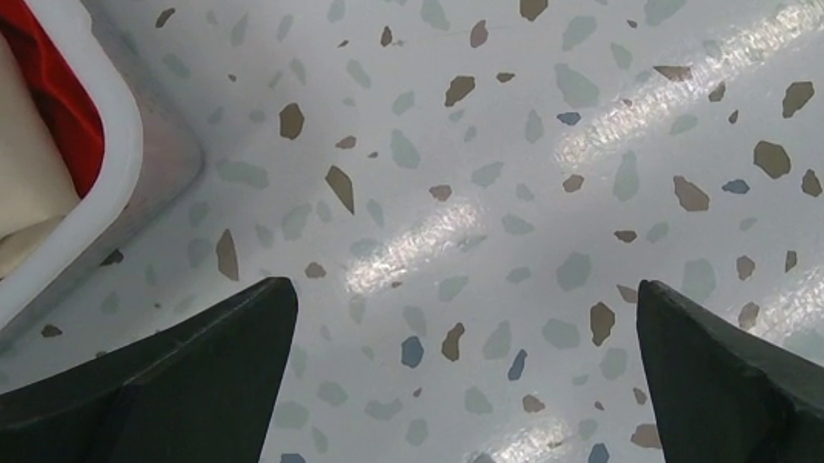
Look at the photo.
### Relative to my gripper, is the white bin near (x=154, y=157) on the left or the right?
Left

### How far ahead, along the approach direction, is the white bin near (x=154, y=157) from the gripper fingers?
10.5 centimetres

